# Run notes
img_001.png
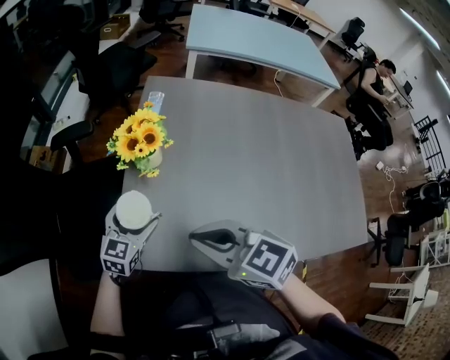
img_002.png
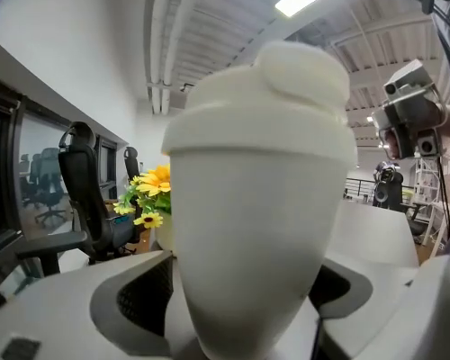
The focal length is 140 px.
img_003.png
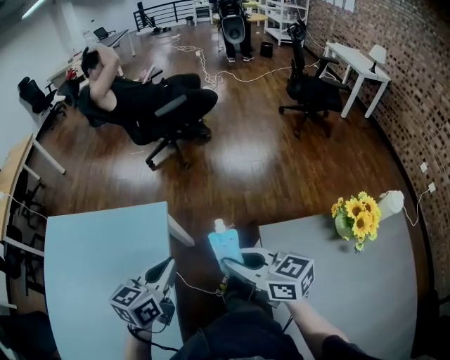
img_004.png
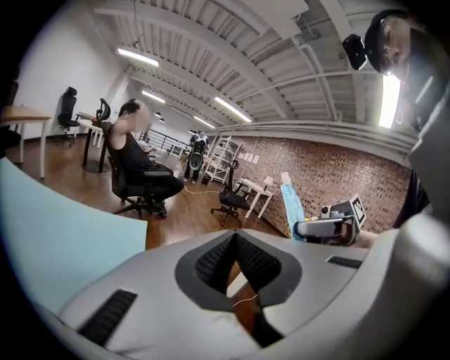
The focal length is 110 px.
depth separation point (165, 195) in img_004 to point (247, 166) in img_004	2.53 metres.
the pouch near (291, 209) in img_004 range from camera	0.18 metres.
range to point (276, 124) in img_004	2.68 metres.
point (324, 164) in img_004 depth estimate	1.83 metres.
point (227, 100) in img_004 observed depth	3.00 metres.
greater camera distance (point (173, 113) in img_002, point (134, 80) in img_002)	Point (173, 113) in img_002.
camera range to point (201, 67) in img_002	2.35 metres.
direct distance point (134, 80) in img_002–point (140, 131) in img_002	1.34 metres.
